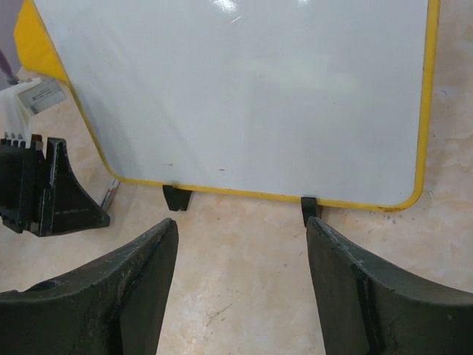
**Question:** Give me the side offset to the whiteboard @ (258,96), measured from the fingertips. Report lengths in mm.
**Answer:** right by 10 millimetres

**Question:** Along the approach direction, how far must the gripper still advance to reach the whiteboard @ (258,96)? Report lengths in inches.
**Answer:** roughly 5.3 inches

